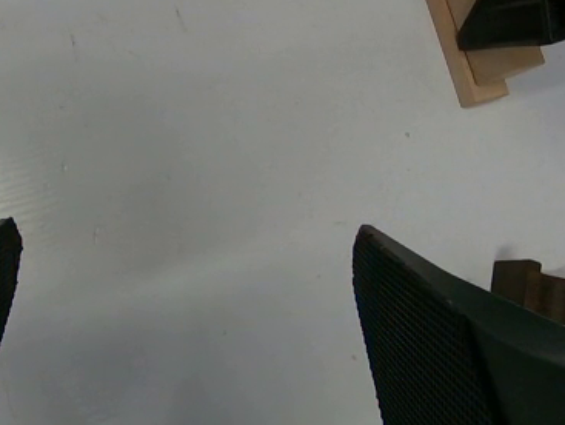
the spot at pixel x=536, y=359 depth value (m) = 0.075
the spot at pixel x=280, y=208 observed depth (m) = 0.351
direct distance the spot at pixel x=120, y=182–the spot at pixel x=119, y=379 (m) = 0.101
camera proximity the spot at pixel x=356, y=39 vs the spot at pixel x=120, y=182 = spot at pixel x=120, y=182
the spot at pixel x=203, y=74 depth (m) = 0.340
